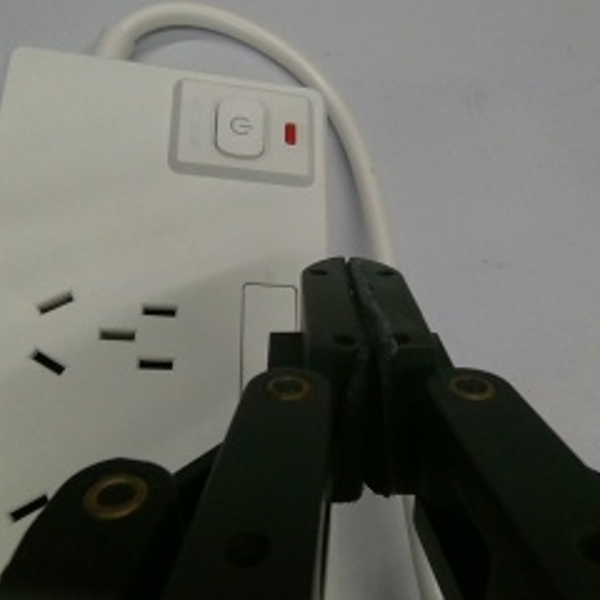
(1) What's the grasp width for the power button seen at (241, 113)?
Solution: 1.3 cm
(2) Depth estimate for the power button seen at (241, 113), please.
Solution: 14.7 cm
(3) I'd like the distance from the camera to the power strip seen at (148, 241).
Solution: 13.5 cm
